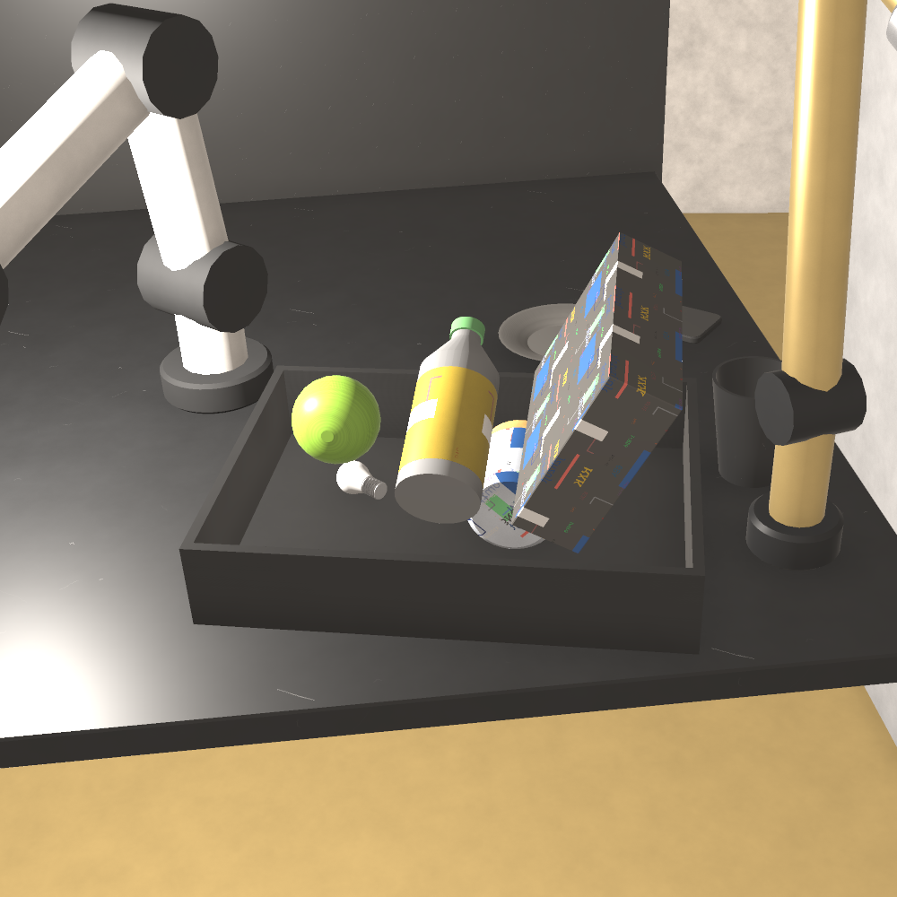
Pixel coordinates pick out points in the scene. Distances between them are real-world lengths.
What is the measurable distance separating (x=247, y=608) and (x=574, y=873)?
876mm

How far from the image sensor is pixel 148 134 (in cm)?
117.1

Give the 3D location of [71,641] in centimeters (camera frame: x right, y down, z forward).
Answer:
(-30.0, 15.4, 102.0)

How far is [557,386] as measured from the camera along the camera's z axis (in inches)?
41.26

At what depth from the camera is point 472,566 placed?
961mm

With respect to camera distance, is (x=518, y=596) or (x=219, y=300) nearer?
(x=518, y=596)

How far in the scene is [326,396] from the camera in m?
1.128

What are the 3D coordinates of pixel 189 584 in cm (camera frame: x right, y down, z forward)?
(-20.4, 10.7, 101.0)

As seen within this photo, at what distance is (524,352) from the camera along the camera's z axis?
1.375 m

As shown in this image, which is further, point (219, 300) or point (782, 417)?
point (219, 300)

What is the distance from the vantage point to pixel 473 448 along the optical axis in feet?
3.365

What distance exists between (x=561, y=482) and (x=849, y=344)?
109.9 cm

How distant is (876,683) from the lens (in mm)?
979

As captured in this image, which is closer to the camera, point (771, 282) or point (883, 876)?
point (883, 876)

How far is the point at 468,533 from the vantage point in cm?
111.7

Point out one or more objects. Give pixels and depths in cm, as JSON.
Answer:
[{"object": "bottle", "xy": [449, 429], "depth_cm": 102.6}, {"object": "bulb", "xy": [360, 481], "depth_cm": 115.5}]

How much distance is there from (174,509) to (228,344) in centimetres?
21.2

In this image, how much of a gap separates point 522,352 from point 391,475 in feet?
0.829
